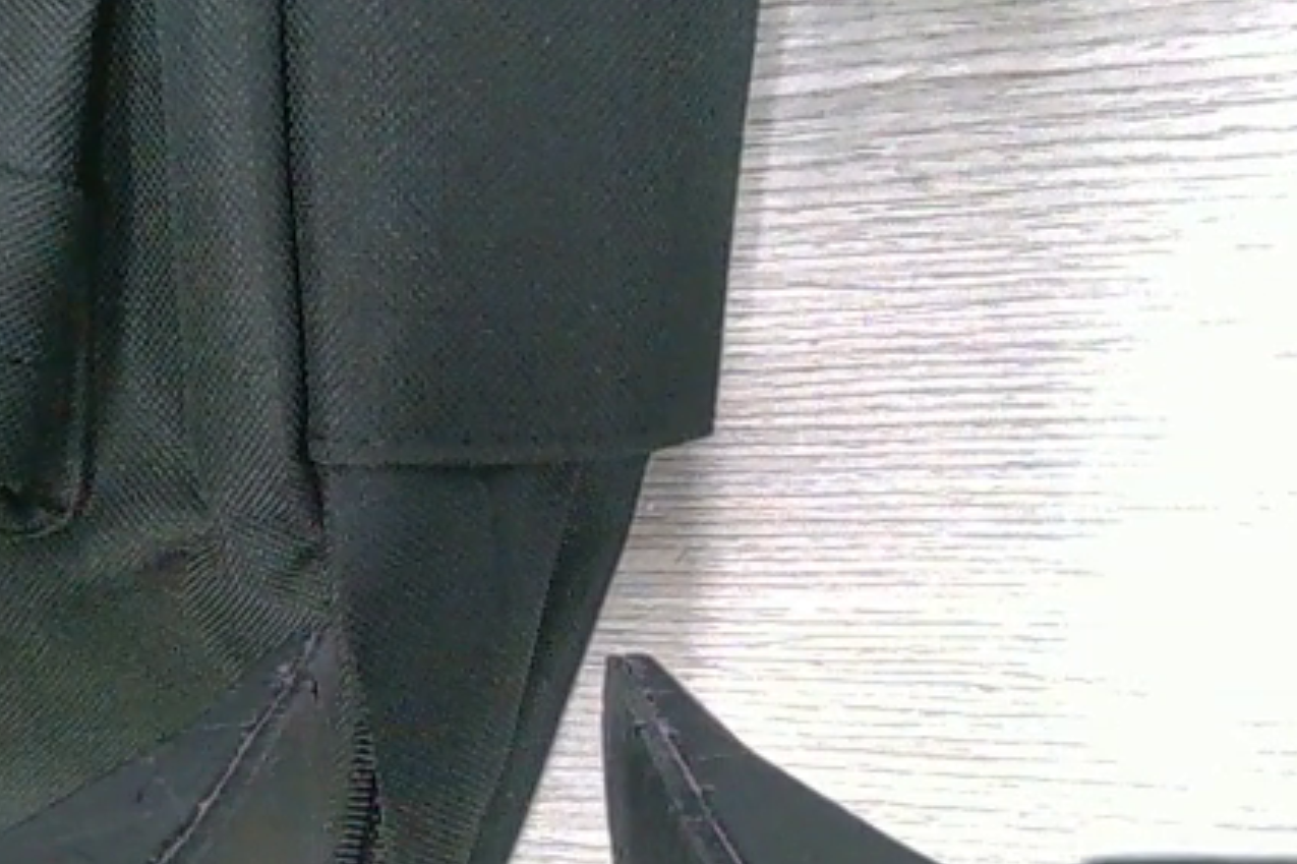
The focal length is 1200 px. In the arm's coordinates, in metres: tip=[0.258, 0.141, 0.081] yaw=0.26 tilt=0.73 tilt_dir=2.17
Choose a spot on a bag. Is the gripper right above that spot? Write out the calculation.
Bag: at (120, 245)
Where the gripper would land: (481, 649)
Gap right in the image ≈ -0.045 m
Gap up in the image ≈ 0.051 m
Image right, in the arm's axes = (cos(yaw), sin(yaw)) = (cos(0.26), sin(0.26)) = (0.966, 0.257)
Image up, in the arm's axes = (-sin(yaw), cos(yaw)) = (-0.257, 0.966)
Move = gap right × image right + gap up × image up = -0.045 × (0.966, 0.257) + 0.051 × (-0.257, 0.966) = (-0.057, 0.038) m
New position = tip + move = (0.258, 0.141) + (-0.057, 0.038) = (0.201, 0.179) m
Length of the move = √((-0.057)² + 0.038²) = 0.069 m
Lined up (within 0.02 m)? 0.069 ≥ 0.02, so no
